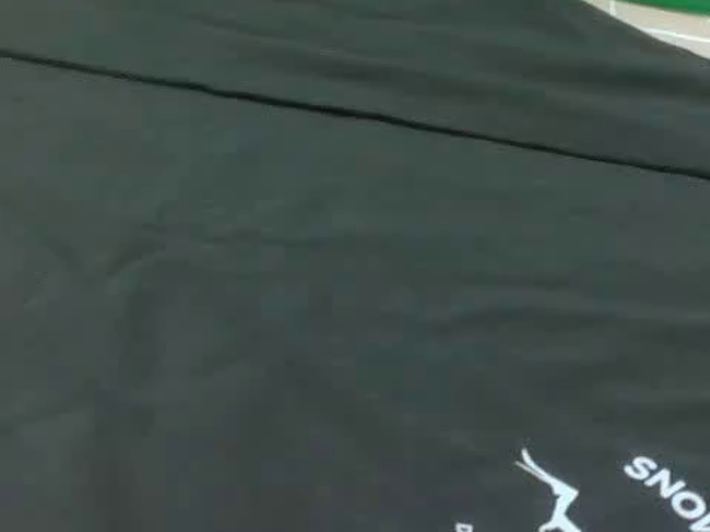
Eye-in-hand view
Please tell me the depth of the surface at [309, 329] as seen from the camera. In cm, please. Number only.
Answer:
38.3
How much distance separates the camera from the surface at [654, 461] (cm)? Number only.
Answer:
34.3
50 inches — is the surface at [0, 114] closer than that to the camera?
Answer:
yes
